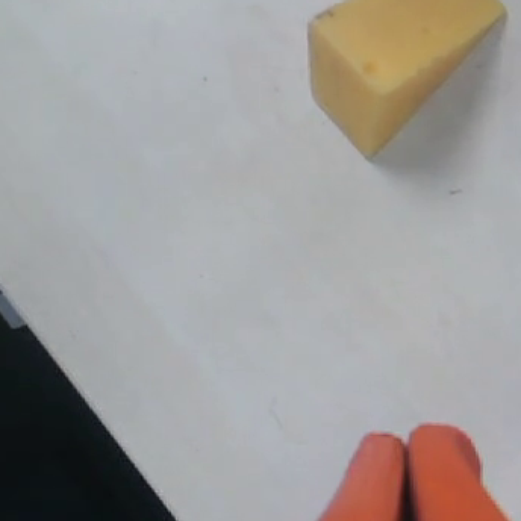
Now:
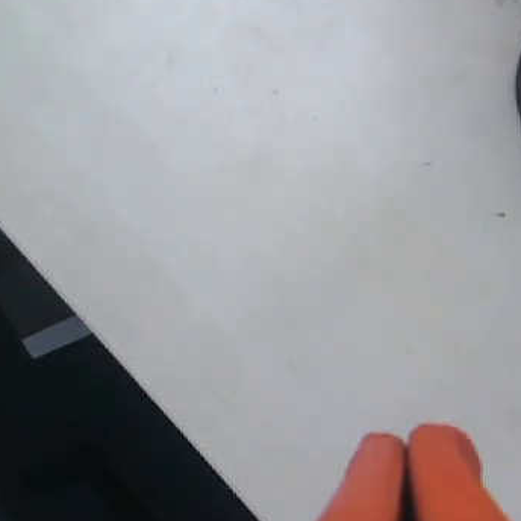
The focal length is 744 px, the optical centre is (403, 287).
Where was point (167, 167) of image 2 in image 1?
[144, 167]
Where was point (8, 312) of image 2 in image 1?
out of view
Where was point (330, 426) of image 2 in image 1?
[315, 492]
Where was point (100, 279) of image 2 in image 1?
[61, 293]
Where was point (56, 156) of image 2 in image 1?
[17, 142]
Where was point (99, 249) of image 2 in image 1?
[61, 257]
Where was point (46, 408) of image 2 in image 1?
[21, 390]
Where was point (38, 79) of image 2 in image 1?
[0, 47]
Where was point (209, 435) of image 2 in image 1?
[176, 487]
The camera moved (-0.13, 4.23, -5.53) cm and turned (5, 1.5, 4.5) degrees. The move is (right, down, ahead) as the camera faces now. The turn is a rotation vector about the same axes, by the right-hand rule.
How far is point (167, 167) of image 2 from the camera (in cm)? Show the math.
Match in image 1: (144, 167)
Lens distortion: small
Corrected for the turn = (144, 167) rotated by (-5, -1.5, -4.5) degrees = (118, 253)
Disparity in y = 253 - 167 = 86 px
Pixels from centre = 253 - 287 = -34 px
Depth = (focal length * move down - pixels from centre * move ahead) / disparity = (744 * 4.23 - (-34) * (-5.53)) / 86 = (3147.12 - 188.02) / 86 = 2959.1 / 86 = 34.4 cm
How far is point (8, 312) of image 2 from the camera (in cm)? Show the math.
Match in image 1: out of view, so can't triangulate
Estimated depth ~ 52.2 cm
